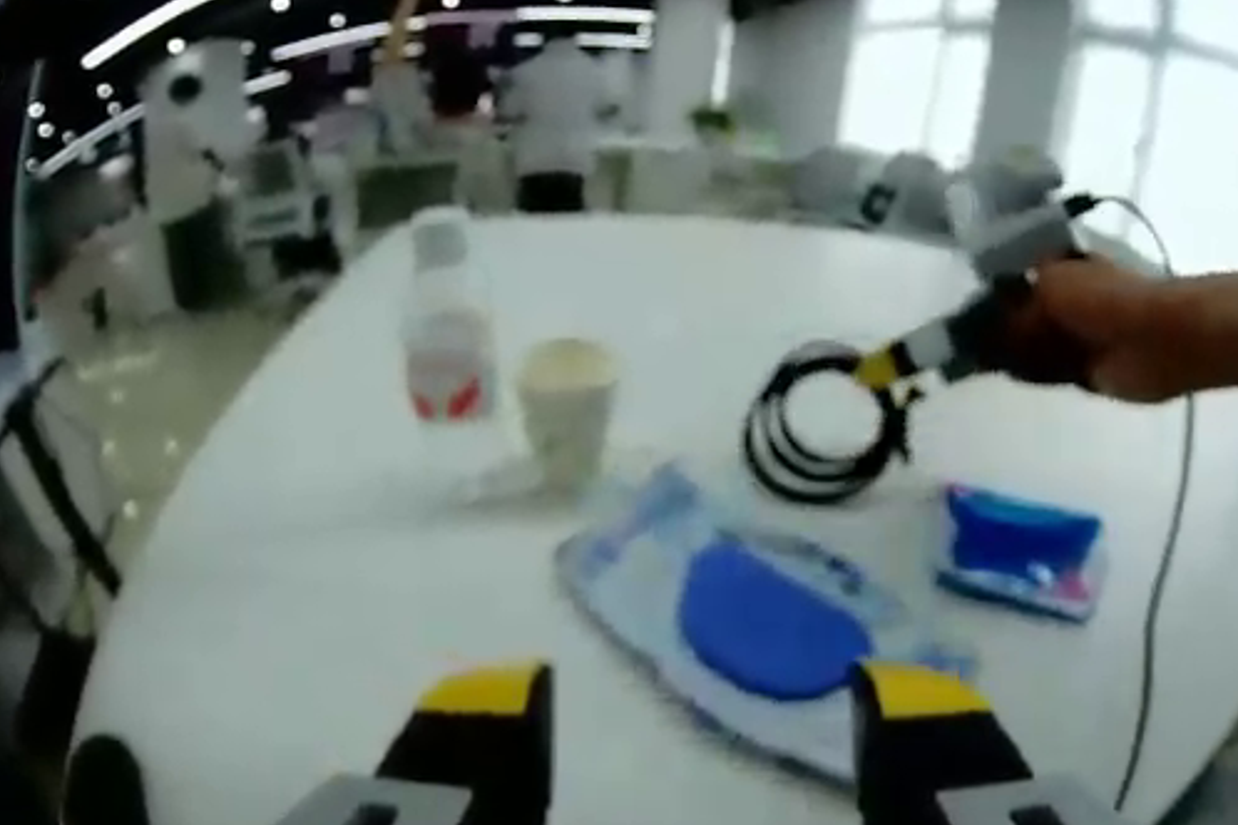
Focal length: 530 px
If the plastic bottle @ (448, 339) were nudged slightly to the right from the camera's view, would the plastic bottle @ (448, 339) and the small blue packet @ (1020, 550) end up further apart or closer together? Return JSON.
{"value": "closer together"}
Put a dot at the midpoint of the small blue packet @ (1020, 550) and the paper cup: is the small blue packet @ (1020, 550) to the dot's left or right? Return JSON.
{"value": "right"}
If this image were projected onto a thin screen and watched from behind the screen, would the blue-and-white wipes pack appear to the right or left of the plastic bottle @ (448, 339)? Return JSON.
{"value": "left"}
